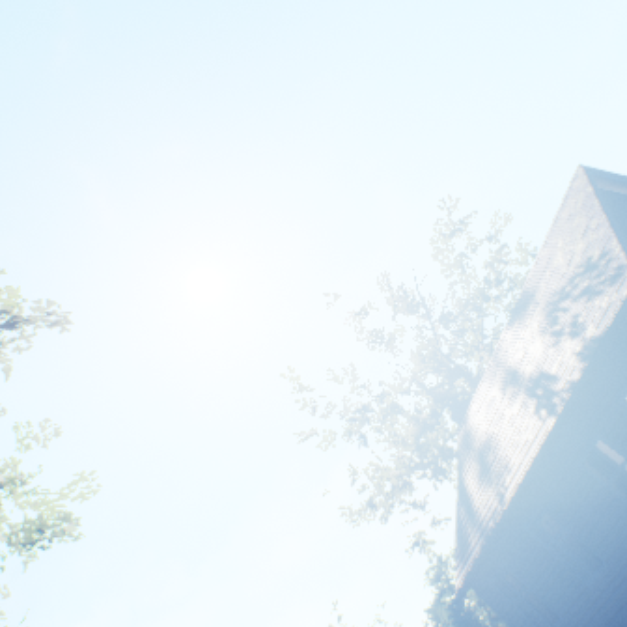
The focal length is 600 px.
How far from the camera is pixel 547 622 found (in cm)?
1599

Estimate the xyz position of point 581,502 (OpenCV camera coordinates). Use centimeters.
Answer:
(638, 449, 1318)

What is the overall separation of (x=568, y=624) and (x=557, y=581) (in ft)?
3.92

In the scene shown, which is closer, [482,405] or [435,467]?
[482,405]

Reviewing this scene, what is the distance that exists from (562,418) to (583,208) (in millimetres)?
5952

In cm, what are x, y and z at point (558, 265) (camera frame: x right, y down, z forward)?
(690, -129, 1581)

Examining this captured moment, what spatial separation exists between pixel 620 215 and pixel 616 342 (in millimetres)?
5185

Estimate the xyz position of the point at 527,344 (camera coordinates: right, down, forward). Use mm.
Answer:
(6362, 930, 16756)

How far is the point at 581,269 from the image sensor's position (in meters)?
13.9

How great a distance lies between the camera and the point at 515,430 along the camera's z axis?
15.6 meters

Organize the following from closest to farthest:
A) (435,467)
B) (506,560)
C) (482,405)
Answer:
(506,560) → (482,405) → (435,467)

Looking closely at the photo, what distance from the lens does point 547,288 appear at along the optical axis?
16264mm

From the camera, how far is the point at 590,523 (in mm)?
13108

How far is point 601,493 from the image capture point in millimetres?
12695

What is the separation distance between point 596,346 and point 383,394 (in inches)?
730

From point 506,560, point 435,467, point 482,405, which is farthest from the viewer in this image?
point 435,467

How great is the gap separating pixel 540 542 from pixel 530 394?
12.3 ft

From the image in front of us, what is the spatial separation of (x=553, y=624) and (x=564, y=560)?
11.1 feet

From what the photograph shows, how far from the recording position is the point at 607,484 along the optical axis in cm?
1249

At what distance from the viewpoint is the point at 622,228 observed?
1438 cm

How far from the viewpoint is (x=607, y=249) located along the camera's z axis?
12627 millimetres
